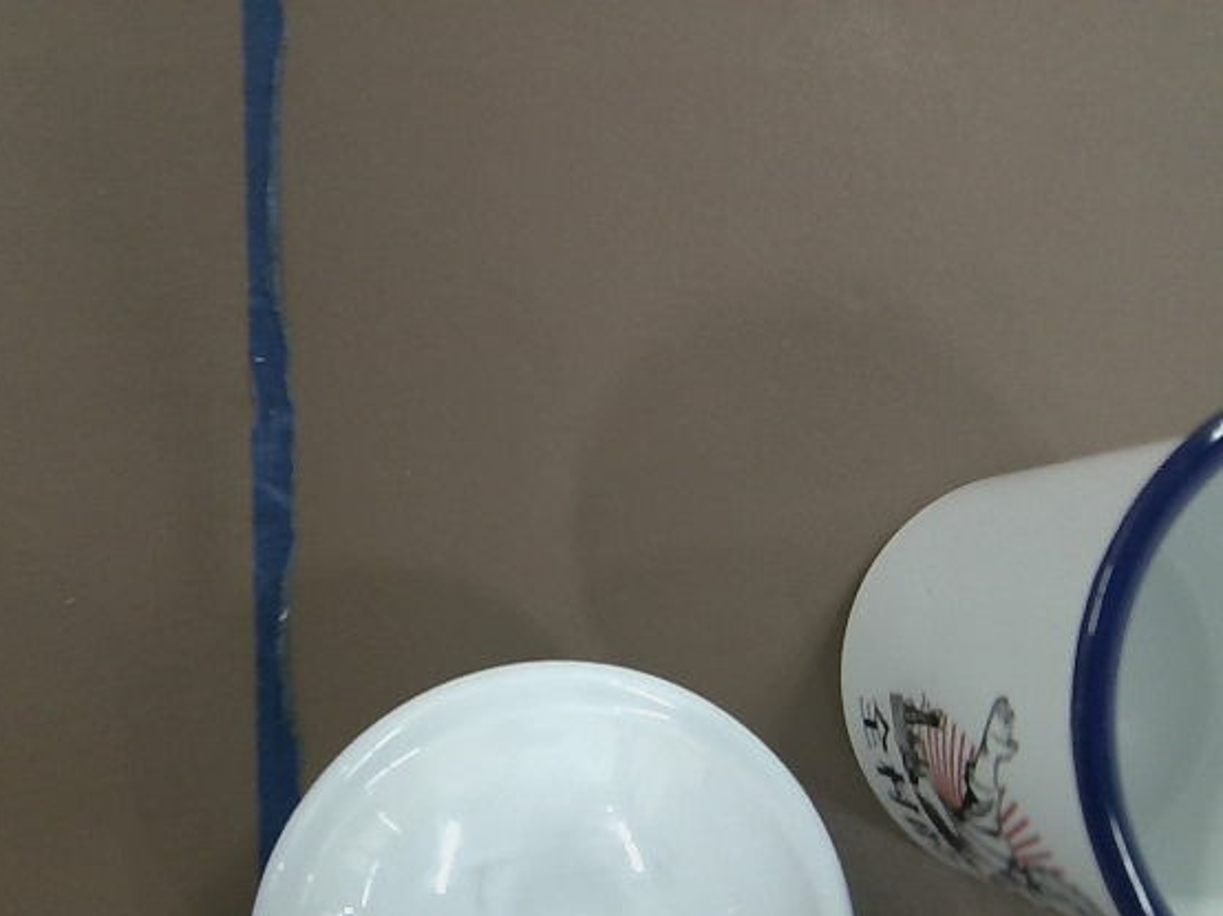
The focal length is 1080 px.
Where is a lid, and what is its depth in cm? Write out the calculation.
Location: (557, 859)
Edges: (270, 860), (835, 860)
Apparent size = 835 - 270 = 565 px
Physical size: about 9.1 cm
Distance = focal length * physical size / apparent size = 1080 * 9.1 / 565 = 17.4 cm
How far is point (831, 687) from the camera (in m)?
0.241
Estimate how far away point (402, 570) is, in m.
0.231
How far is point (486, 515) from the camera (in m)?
0.234
